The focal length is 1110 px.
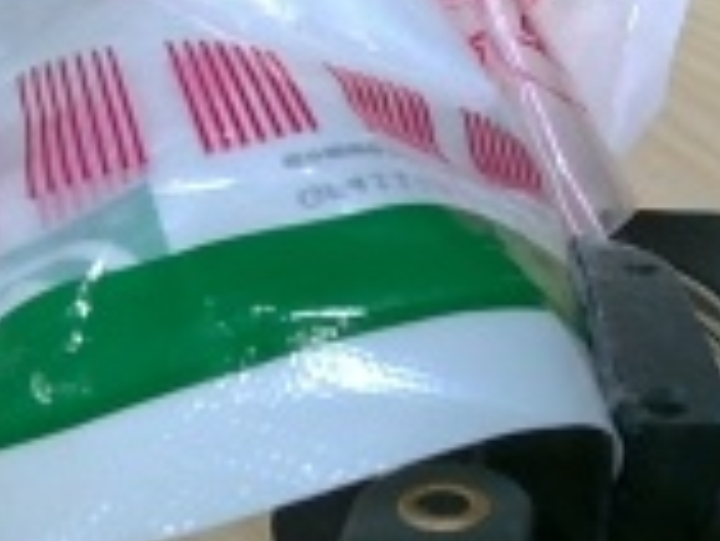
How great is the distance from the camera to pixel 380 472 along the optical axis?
0.242 feet

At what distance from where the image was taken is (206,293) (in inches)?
3.11

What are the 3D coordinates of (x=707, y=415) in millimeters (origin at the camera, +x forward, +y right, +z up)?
(78, 25, -10)

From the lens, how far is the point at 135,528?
0.302 feet

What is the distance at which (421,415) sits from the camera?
0.075 metres

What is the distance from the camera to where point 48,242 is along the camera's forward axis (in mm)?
84

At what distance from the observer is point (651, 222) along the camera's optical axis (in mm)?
171

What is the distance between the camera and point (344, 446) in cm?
7.4

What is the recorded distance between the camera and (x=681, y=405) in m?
0.080

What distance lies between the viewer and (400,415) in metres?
0.075
